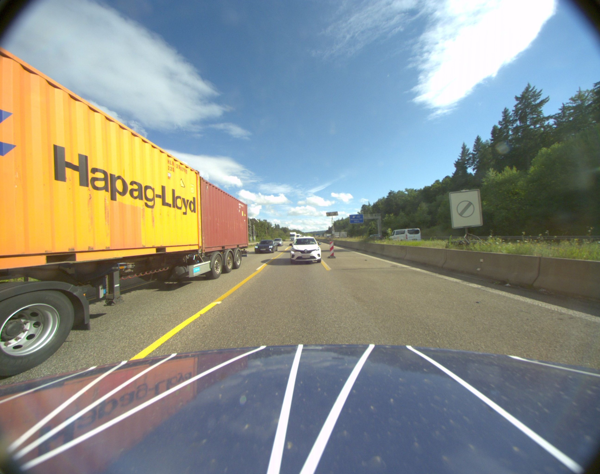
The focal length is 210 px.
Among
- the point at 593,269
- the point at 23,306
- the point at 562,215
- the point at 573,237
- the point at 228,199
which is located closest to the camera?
the point at 23,306

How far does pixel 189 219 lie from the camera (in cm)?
644

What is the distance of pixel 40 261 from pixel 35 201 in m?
0.78

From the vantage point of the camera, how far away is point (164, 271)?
6695mm

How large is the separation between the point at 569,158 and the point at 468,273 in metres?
24.9

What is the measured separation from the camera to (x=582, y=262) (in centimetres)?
490

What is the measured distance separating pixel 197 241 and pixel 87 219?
11.3 ft

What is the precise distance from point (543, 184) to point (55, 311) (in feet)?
120

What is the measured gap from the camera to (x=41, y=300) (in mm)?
2709

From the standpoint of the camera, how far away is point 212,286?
25.2ft

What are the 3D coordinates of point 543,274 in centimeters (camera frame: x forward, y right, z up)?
(542, 623, -91)

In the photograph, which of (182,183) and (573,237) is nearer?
(182,183)

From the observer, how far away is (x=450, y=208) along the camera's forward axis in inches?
367

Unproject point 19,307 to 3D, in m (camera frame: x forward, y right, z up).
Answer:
(2.52, -3.37, -0.81)

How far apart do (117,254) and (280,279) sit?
547cm

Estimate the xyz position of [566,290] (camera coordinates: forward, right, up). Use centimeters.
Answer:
(487, 614, -118)

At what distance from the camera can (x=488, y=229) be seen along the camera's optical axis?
31554 millimetres

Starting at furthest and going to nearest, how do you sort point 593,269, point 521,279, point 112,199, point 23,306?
point 521,279 > point 593,269 > point 112,199 > point 23,306

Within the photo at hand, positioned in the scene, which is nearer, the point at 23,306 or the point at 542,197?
the point at 23,306

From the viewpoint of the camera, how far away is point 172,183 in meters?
5.65

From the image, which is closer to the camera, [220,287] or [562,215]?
[220,287]

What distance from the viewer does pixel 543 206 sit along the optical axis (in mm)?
22651

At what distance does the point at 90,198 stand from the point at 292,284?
5.65 metres
